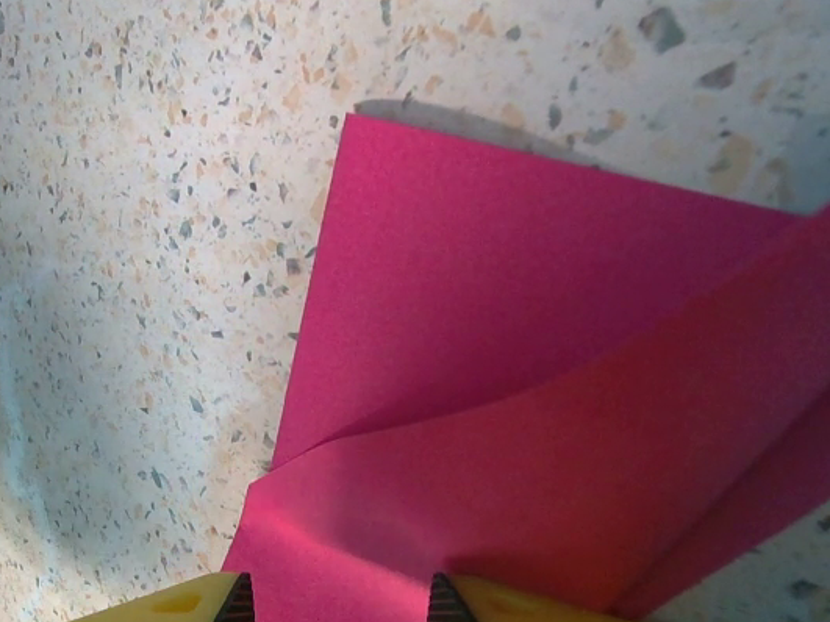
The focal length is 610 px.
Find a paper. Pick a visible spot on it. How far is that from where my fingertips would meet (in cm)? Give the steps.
Where the fingertips would meet: at (344, 603), depth ≈ 9.3 cm
Paper: at (532, 386), depth ≈ 7.4 cm
Ahead = object depth - fingertip depth = 7.4 - 9.3 = -1.9 cm
Right of the fingertips ≈ 2.2 cm
Down from the fingertips ≈ -3.3 cm
Distance = sqrt(ahead^2 + right^2 + down^2) = sqrt((-1.9)^2 + 2.2^2 + (-3.3)^2) = 4.4 cm
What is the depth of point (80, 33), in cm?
12.8
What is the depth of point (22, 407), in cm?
18.4
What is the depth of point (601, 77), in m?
0.07
